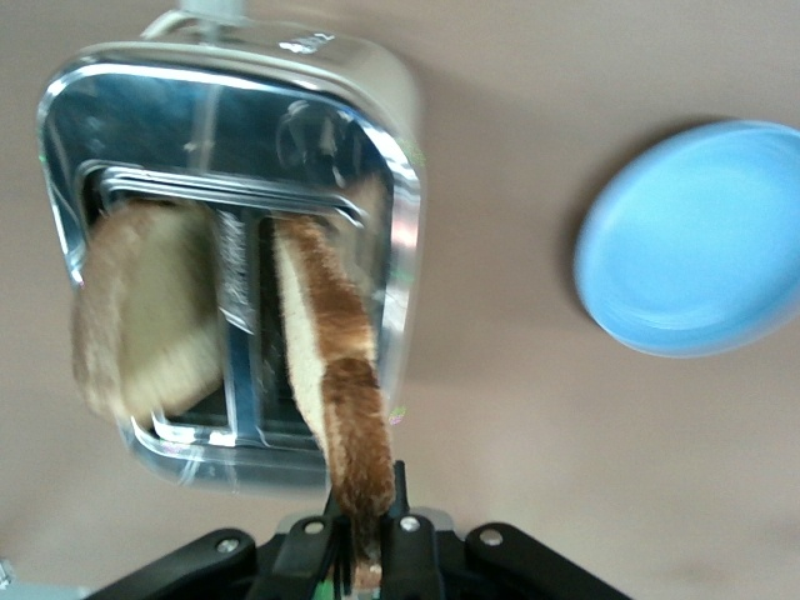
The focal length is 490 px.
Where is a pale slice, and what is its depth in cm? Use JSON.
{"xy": [145, 324], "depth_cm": 19.9}
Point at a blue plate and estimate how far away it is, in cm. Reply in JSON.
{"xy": [688, 253], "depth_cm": 40.0}
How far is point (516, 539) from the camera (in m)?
0.110
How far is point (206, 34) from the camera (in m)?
0.212
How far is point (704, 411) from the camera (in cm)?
51.1
